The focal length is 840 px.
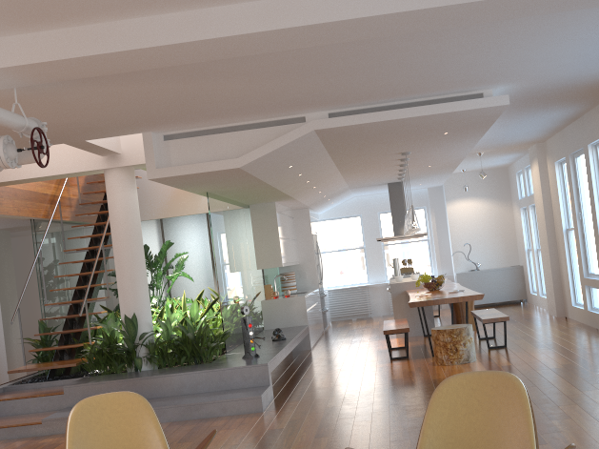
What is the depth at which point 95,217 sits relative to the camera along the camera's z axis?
42.3 feet

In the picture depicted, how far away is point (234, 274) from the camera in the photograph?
430 inches

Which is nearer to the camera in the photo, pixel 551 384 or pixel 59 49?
pixel 59 49

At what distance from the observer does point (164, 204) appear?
1351 cm

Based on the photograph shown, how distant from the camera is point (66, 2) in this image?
4412mm

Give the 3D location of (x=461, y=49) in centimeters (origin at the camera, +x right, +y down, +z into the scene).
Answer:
(116, -126, 606)

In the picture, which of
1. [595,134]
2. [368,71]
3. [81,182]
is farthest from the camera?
[81,182]

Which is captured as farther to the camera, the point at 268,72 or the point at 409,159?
the point at 409,159

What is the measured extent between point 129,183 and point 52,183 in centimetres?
259

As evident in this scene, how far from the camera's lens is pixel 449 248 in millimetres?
17372

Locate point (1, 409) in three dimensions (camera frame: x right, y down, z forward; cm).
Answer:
(-302, 187, 860)

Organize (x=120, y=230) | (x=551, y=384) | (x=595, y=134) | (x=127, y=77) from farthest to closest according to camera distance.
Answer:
(x=595, y=134) > (x=120, y=230) > (x=551, y=384) > (x=127, y=77)

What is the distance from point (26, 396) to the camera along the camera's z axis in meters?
8.59

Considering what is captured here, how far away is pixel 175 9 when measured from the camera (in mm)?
4720

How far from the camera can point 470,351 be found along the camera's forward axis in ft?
30.3

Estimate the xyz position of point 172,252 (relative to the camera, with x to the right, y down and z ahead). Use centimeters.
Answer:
(-202, 44, 1356)

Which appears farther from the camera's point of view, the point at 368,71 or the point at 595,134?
the point at 595,134

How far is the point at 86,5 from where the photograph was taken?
14.7 ft

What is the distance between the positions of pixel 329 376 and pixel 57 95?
481 centimetres

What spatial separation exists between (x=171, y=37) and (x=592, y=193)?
279 inches

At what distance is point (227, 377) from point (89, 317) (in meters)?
2.77

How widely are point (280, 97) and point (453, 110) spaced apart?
1693mm

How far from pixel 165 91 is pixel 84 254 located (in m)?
6.70
